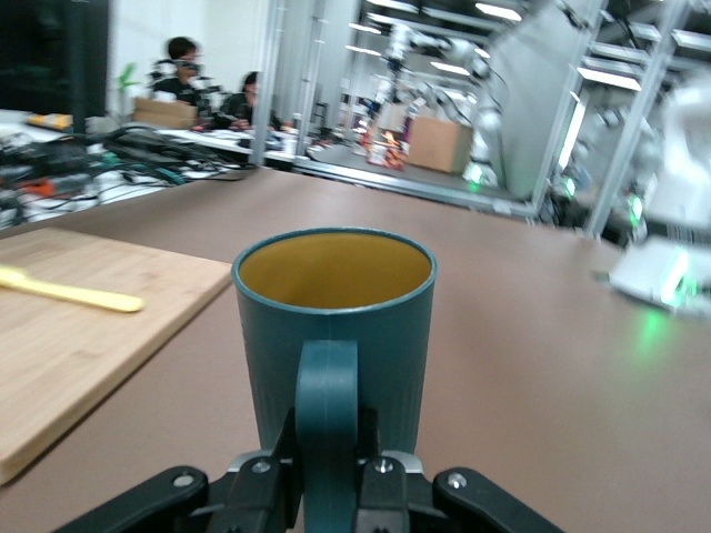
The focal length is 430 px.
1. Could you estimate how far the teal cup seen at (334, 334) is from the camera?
5.1 inches
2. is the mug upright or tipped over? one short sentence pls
The mug is upright.
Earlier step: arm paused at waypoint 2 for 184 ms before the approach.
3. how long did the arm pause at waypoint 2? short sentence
The arm paused for 184 ms at waypoint 2.
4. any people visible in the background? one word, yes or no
Yes
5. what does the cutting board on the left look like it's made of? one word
Wood
